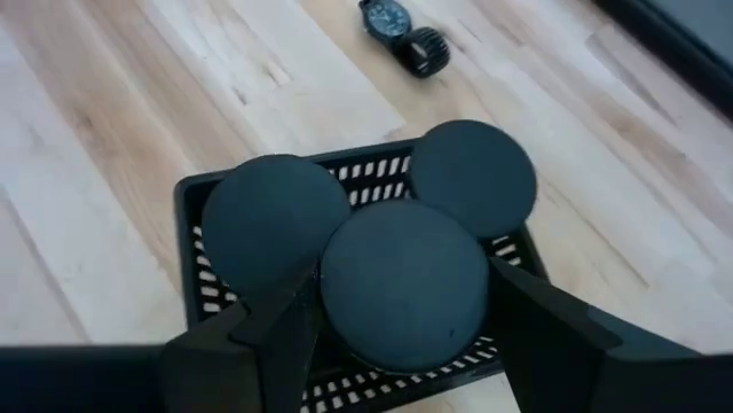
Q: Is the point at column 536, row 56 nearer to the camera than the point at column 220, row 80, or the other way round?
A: Should be the point at column 220, row 80.
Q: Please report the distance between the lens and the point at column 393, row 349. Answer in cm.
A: 8.8 centimetres, roughly.
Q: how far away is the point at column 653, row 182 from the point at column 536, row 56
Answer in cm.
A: 12.9 centimetres or so.
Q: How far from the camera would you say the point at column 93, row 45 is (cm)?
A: Maybe 24.3 centimetres.
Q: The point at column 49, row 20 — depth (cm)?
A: The camera is 24.5 centimetres from the point at column 49, row 20.
